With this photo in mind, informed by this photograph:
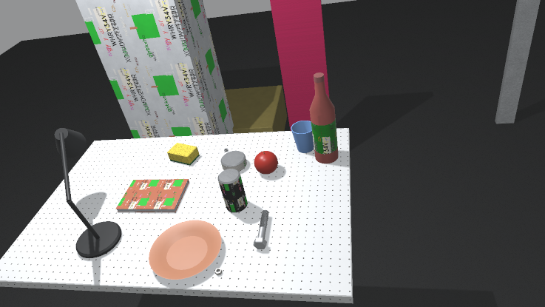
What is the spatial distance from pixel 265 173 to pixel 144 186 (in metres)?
0.41

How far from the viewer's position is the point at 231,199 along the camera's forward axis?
1200 mm

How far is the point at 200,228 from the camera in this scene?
1191 mm

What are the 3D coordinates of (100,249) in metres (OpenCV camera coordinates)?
(-0.490, 0.274, 1.176)

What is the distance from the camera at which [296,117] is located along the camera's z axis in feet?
8.46

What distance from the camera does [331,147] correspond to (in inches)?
51.89

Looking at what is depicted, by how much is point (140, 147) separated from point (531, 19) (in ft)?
7.29

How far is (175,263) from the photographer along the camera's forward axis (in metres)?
1.11

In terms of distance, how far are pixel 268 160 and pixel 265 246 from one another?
0.30 metres

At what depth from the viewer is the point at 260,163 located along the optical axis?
4.310 feet

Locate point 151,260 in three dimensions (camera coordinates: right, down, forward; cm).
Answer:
(-32.6, 28.6, 111.4)

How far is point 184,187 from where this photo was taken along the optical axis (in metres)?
1.35

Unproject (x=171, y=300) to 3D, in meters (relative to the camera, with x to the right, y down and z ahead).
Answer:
(-0.505, 0.737, 2.086)

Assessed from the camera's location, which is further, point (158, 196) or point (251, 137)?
point (251, 137)

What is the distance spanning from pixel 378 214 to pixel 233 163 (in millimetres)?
1236

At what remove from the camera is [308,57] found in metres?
2.32

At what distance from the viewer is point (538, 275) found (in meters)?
1.92

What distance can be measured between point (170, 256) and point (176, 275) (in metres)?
0.08

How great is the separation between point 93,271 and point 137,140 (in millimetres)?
628
